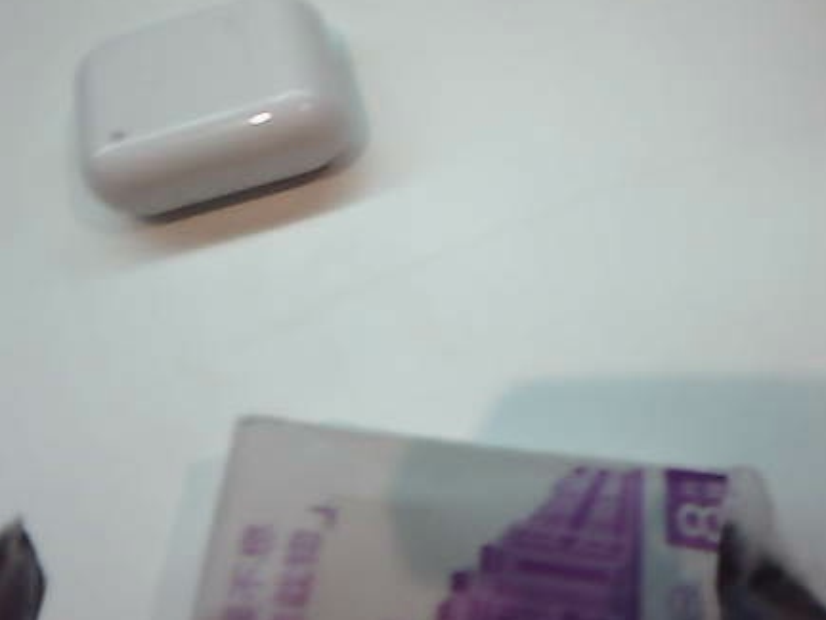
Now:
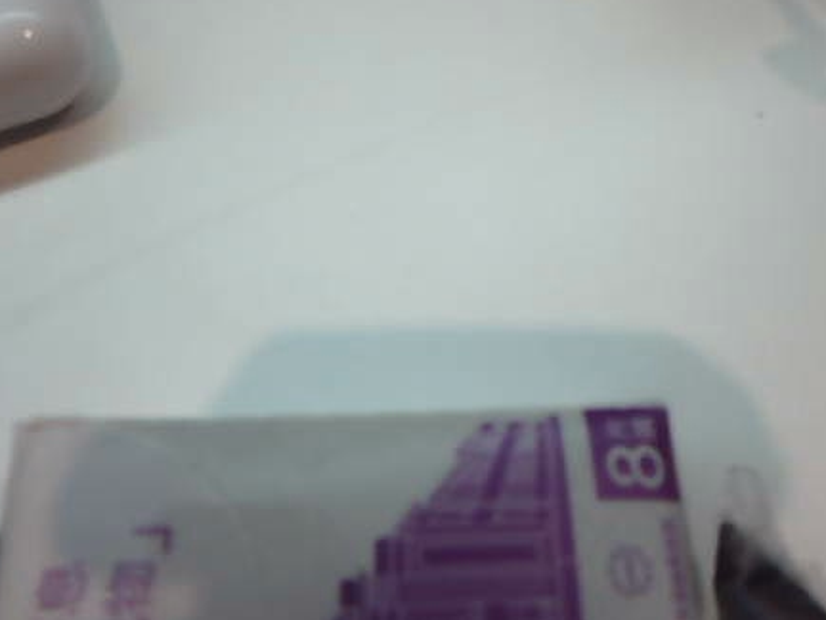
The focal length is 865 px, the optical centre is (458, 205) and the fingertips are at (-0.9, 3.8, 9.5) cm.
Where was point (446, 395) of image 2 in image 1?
[634, 437]
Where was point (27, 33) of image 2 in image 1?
[305, 106]
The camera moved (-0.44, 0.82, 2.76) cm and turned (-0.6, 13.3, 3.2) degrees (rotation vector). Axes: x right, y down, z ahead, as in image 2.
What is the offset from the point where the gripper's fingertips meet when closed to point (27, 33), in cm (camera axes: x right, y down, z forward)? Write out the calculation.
Match in image 1: (305, 106)
Lens distortion: small
Without the rotation = (305, 106) rotated by (0.6, -13.3, -3.2) degrees = (79, 104)
Shift in y = 104 − 33 = 71 px
Pixels from centre = 104 − 205 = -101 px
Depth = (focal length × move down − pixels from centre × move ahead) / shift = (865 × 0.82 − (-101) × 2.76) / 71 = (709.3 − (-278.76)) / 71 = 988.06 / 71 = 13.9 cm
Right of the camera = (x − centre x) × depth / focal length = (27 − 458) × 13.9 / 865 = -6.9 cm
Down from the camera = (y − centre y) × depth / focal length = (33 − 205) × 13.9 / 865 = -2.8 cm
Offset = (right, down, depth) − fingertips = (-6.9, -2.8, 13.9) − (-0.9, 3.8, 9.5) = (-6.0, -6.6, 4.4) cm
Between the fingers? no
